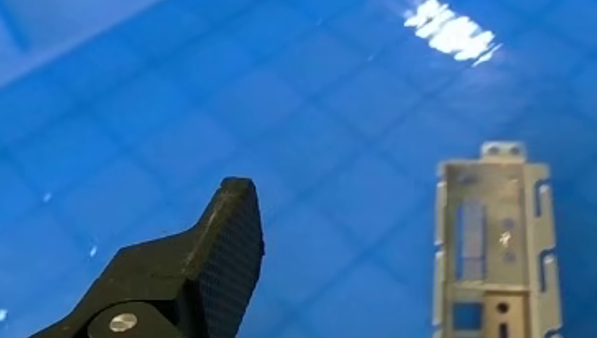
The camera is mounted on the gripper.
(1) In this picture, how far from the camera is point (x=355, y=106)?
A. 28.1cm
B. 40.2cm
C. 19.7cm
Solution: A.
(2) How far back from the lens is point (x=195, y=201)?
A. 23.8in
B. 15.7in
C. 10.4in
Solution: C.
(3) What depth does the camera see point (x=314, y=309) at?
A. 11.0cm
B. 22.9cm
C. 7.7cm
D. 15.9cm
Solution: B.
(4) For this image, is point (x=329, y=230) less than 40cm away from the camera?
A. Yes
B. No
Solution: A.
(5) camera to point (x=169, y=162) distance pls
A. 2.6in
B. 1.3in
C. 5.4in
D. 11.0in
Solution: D.
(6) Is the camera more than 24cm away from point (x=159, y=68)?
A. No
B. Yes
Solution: B.
